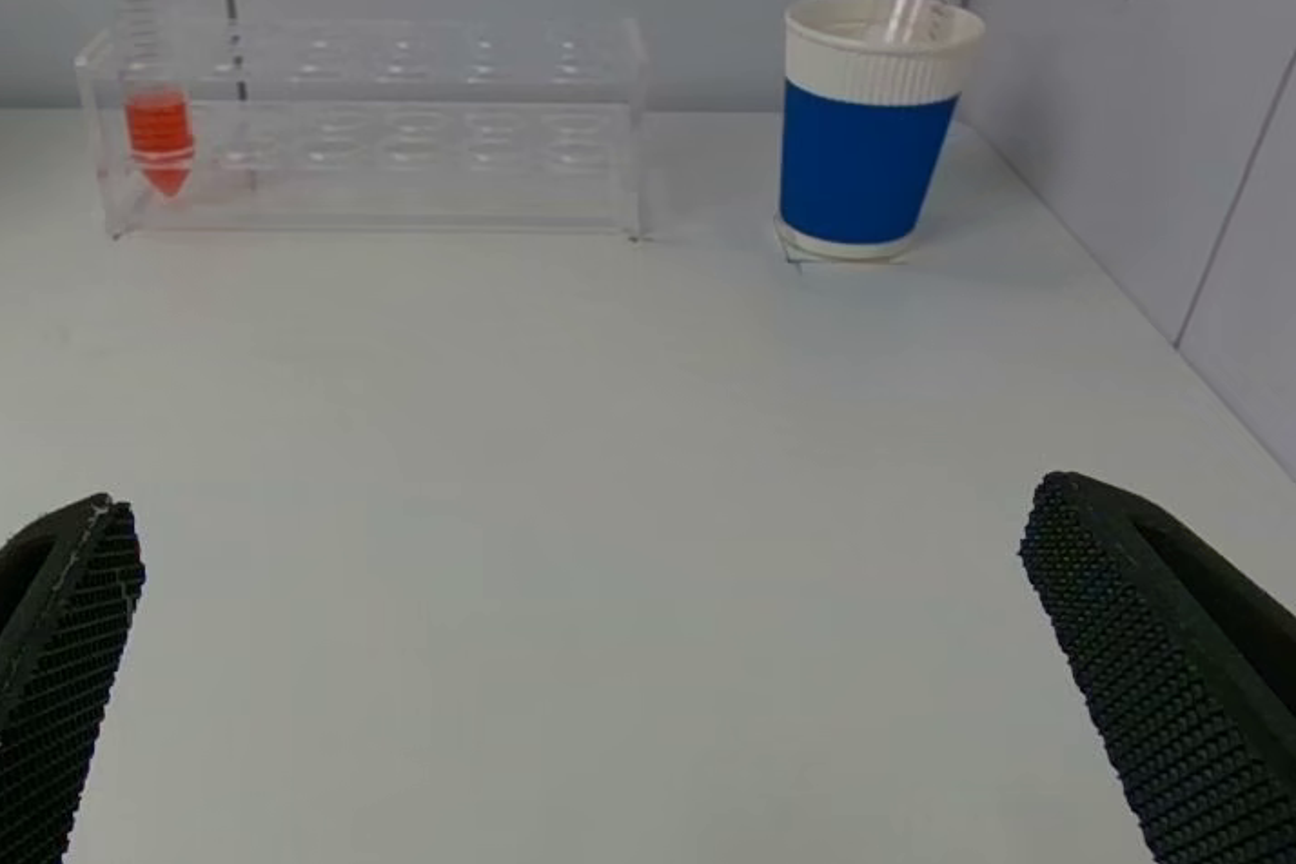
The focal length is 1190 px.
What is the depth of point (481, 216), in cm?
53.0
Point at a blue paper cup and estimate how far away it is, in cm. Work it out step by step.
Pixel: (873, 89)
Endpoints: (784, 124), (946, 130)
Apparent span = sqrt((946 - 784)**2 + (130 - 124)**2) = 162 px
Actual span ~ 6.3 cm
Depth = focal length * actual span / apparent span = 1190 * 6.3 / 162 = 46.3 cm
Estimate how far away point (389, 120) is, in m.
0.58
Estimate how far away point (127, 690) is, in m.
0.30
